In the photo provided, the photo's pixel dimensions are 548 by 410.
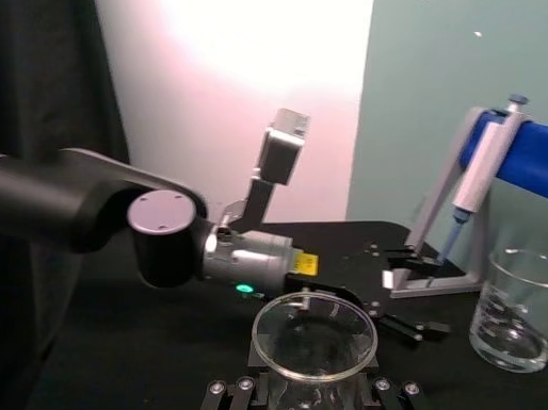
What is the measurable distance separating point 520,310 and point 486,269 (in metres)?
0.20

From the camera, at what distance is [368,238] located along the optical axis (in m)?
0.79

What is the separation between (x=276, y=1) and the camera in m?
0.96

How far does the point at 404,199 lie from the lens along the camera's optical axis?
0.88 meters

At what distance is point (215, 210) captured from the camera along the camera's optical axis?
3.714 feet

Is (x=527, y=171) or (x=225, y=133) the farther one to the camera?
(x=225, y=133)

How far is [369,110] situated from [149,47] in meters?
0.53

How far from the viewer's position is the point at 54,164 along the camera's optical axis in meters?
0.39

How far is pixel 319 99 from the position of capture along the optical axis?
1.06 m

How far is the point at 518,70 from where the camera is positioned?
0.58m

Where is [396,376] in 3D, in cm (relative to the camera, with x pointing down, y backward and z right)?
(18.5, -44.0, 13.2)

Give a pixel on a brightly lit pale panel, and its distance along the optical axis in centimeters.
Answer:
(261, 61), 100.6 centimeters

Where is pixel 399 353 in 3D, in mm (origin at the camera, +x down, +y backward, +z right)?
(173, -477, 146)

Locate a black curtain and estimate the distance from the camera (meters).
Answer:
(18,82), 0.795 meters

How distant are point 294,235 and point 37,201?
1.558 ft

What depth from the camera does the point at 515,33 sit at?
1.927 feet

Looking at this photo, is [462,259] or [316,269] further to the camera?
[462,259]

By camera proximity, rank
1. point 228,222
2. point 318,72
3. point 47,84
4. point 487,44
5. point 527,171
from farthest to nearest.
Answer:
1. point 318,72
2. point 47,84
3. point 487,44
4. point 527,171
5. point 228,222

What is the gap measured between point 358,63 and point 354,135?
182 mm
